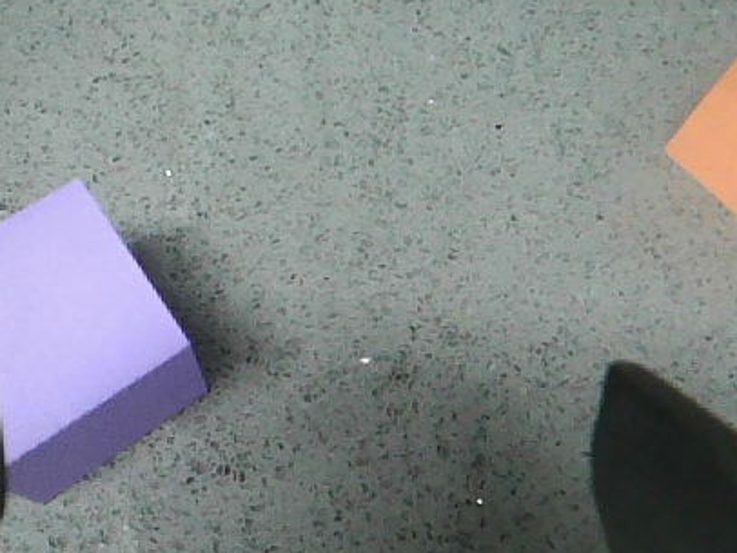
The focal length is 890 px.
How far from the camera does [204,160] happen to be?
317 millimetres

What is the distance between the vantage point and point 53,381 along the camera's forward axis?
230mm

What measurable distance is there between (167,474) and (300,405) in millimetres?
46

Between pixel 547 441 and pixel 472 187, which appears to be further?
pixel 472 187

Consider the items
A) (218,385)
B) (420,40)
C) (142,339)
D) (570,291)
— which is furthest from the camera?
(420,40)

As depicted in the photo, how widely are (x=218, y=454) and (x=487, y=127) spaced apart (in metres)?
0.15

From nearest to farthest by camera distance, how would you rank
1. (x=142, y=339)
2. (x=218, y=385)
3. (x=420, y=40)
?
(x=142, y=339)
(x=218, y=385)
(x=420, y=40)

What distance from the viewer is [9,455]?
8.77 inches

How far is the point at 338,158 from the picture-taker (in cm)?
32.2

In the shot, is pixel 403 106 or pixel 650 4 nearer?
pixel 403 106

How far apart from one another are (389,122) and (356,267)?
0.06m

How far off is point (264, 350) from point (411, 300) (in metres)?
0.05

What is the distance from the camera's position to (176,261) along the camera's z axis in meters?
0.30

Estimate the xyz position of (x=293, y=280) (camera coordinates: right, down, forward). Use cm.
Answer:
(-2.6, 0.1, 30.5)

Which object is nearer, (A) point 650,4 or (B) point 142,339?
(B) point 142,339

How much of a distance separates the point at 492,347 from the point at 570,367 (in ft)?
0.09

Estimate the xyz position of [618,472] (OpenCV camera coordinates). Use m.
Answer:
(0.030, 0.024, 0.115)

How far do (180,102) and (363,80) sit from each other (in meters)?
0.07

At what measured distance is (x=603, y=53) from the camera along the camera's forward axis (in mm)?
346

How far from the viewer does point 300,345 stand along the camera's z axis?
0.30m

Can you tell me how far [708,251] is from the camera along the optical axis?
12.71 inches

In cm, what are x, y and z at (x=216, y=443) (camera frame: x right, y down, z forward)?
(-4.8, 5.2, 28.6)

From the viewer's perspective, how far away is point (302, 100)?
1.077 ft
